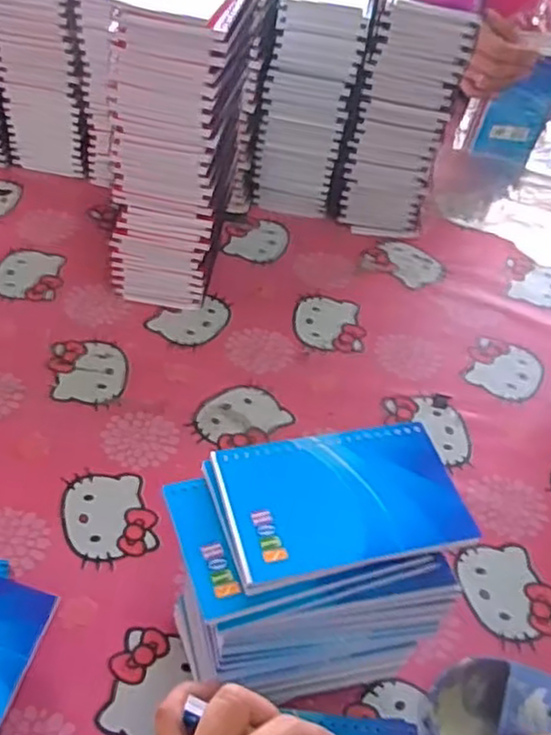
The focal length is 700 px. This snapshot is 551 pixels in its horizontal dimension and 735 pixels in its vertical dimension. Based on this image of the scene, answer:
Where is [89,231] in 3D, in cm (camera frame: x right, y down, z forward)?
(-21.3, -15.5, 78.4)

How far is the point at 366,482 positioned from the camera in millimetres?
398

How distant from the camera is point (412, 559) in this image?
0.379 m

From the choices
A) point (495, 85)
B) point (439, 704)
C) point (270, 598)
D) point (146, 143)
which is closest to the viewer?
point (270, 598)

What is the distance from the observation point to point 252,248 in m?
0.796

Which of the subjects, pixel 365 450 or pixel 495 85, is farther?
pixel 495 85

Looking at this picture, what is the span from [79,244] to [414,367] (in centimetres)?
38.5

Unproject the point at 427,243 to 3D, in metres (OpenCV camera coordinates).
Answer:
(0.176, -0.144, 0.851)

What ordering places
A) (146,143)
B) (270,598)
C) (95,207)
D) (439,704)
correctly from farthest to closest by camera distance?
(95,207)
(146,143)
(439,704)
(270,598)

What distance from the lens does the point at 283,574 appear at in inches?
14.03

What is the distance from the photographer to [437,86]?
2.385ft

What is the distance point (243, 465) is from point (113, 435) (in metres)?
0.239

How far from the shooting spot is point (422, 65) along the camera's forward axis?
0.721m

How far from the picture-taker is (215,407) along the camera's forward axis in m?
0.637

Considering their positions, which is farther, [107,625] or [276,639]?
[107,625]

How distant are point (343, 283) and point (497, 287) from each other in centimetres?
17.7

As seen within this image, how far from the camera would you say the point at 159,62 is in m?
0.555

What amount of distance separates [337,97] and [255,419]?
0.347 meters

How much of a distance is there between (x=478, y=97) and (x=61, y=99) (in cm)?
54.7

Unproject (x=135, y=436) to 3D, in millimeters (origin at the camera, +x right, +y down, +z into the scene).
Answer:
(-124, 61, 600)

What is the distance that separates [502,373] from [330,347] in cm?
17.1

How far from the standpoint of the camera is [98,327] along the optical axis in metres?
0.684

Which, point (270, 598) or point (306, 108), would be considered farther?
point (306, 108)
